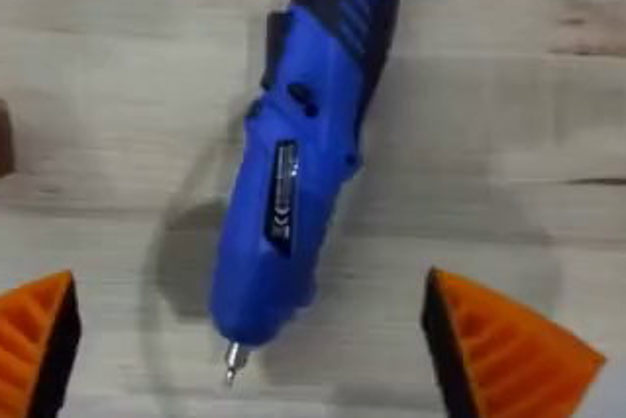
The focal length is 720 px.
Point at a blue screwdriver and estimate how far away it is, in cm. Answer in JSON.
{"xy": [330, 36], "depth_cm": 30.7}
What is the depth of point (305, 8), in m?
0.310
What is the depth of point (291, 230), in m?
0.314
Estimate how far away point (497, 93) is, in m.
0.342
